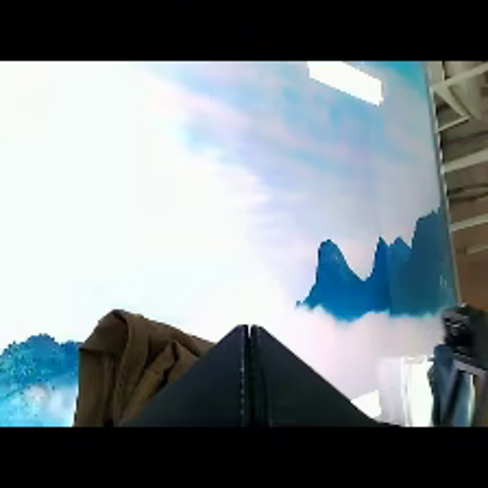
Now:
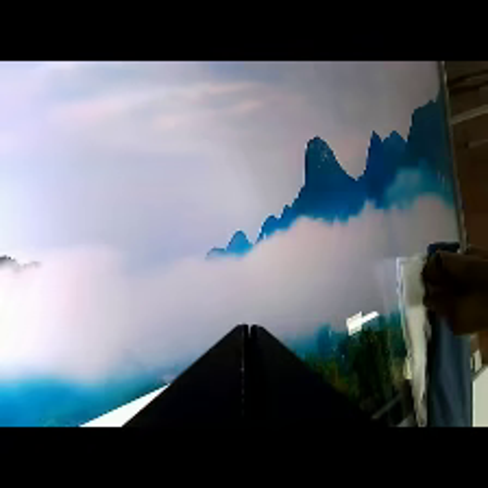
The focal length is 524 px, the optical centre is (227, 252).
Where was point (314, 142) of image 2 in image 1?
[326, 244]
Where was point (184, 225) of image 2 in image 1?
[202, 315]
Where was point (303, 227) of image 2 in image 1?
[312, 321]
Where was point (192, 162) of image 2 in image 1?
[214, 256]
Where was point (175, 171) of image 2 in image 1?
[198, 263]
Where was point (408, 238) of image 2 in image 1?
[410, 340]
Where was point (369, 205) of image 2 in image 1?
[374, 306]
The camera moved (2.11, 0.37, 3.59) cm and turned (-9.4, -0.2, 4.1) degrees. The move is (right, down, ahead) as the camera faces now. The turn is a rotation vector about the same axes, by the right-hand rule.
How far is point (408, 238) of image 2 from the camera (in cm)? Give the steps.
Match in image 1: (410, 340)
Lens distortion: small
Corrected for the turn = (410, 340) rotated by (9.4, 0.2, -4.1) degrees = (413, 240)
Shift in x = 413 − 408 = 5 px, too small to triangulate
Estimated depth ≈ 92.9 cm
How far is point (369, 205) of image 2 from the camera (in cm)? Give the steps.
Match in image 1: (374, 306)
Lens distortion: small
Corrected for the turn = (374, 306) rotated by (9.4, 0.2, -4.1) degrees = (376, 209)
Shift in x = 376 − 369 = 7 px, too small to triangulate
Estimated depth ≈ 83.8 cm
